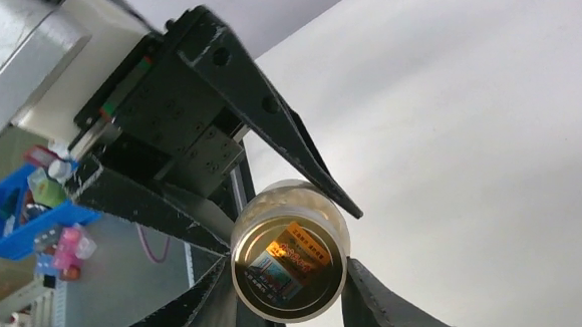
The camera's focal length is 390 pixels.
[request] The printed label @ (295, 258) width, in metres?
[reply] 0.019 metres
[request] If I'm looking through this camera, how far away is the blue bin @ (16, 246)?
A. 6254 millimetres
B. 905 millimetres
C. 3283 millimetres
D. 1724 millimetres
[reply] B. 905 millimetres
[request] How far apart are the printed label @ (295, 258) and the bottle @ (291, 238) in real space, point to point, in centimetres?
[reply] 0.7 centimetres
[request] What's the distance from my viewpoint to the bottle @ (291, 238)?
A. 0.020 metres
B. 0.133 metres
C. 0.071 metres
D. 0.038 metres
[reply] B. 0.133 metres
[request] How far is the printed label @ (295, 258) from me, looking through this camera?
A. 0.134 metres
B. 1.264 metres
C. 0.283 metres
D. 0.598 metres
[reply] A. 0.134 metres
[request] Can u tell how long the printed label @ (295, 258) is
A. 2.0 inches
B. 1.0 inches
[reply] B. 1.0 inches
